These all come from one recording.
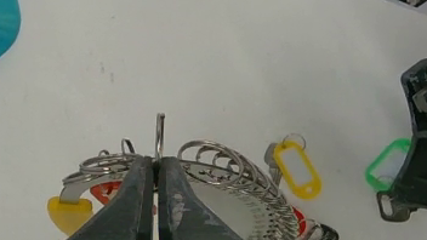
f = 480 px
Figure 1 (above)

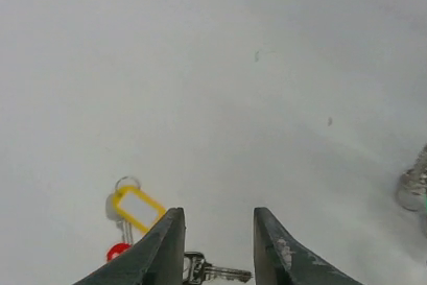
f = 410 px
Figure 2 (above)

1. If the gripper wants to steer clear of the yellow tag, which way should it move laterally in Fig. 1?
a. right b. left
b.
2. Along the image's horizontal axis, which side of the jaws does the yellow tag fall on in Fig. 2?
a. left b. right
a.
